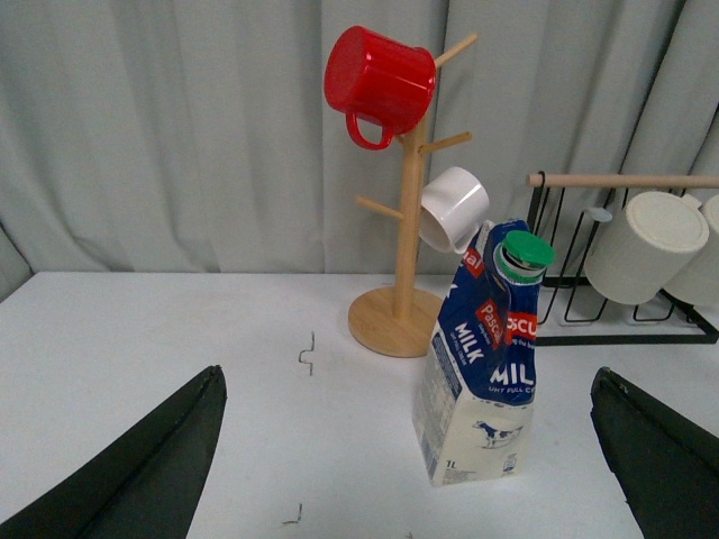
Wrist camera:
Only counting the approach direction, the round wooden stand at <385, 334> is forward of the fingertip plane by 330 millimeters.
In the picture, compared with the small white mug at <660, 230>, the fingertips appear lower.
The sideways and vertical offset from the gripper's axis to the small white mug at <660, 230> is 274 millimeters to the right and 102 millimeters down.
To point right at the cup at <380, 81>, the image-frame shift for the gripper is up.
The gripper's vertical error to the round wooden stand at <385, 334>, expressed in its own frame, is 241 millimeters down.
